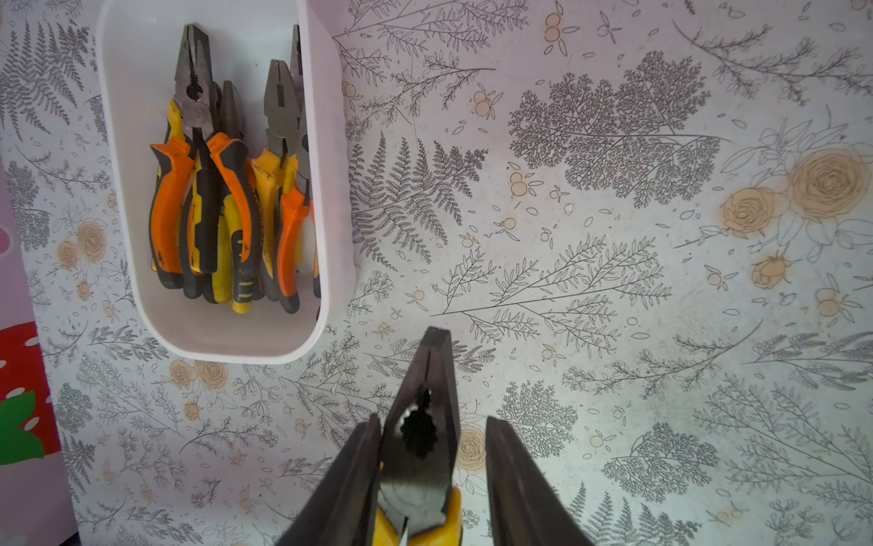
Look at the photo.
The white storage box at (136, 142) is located 29 centimeters from the end effector's fingertips.
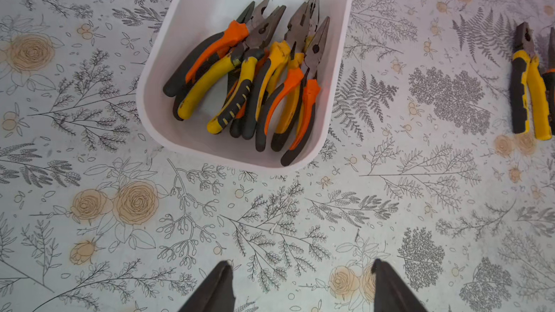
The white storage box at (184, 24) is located 25 centimeters from the end effector's fingertips.
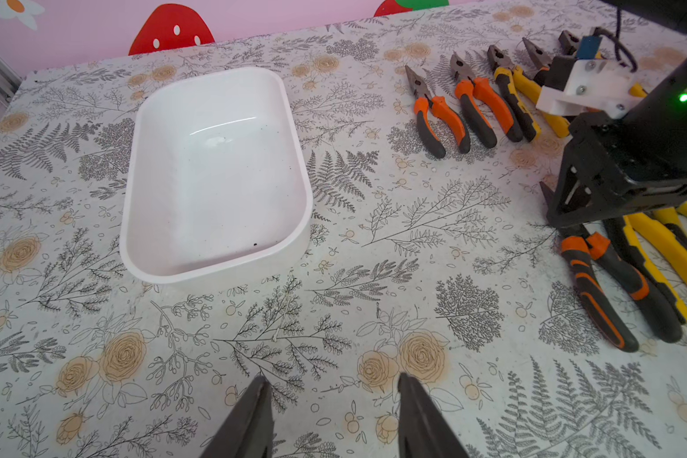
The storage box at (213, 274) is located 16 centimeters from the end effector's fingertips.
